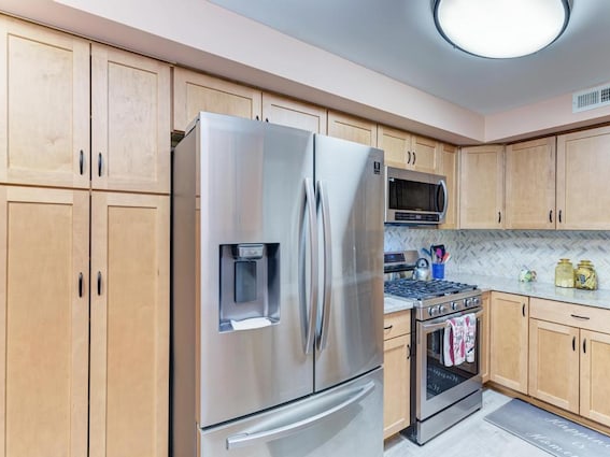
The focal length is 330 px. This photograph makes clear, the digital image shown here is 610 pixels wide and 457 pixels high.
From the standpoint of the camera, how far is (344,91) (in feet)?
6.61

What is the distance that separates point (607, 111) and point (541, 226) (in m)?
0.96

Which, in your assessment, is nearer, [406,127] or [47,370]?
[47,370]

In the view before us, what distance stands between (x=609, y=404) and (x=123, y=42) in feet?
11.6

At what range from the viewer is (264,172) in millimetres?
1338

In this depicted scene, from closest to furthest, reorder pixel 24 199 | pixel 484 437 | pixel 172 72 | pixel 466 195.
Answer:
pixel 24 199, pixel 172 72, pixel 484 437, pixel 466 195

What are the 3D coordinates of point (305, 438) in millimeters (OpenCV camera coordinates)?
(1, 908, 1449)

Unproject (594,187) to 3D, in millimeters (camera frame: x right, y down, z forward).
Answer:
(2220, -313, 2505)

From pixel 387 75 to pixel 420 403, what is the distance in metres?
2.20

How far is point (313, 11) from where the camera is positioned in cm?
157

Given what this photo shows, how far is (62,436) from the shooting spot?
136 cm

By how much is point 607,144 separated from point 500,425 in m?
2.23

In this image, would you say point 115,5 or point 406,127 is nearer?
point 115,5

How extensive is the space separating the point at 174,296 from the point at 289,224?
66 cm

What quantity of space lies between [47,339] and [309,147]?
1297 millimetres

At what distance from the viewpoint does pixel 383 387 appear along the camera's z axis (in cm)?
189

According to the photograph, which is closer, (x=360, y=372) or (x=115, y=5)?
(x=115, y=5)

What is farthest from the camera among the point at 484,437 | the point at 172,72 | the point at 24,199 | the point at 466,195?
the point at 466,195

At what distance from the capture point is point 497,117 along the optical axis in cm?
289

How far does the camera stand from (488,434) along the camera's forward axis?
7.57ft

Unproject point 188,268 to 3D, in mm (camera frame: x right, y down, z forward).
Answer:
(-480, 165, 1400)

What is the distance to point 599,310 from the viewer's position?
224cm

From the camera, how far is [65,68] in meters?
1.39
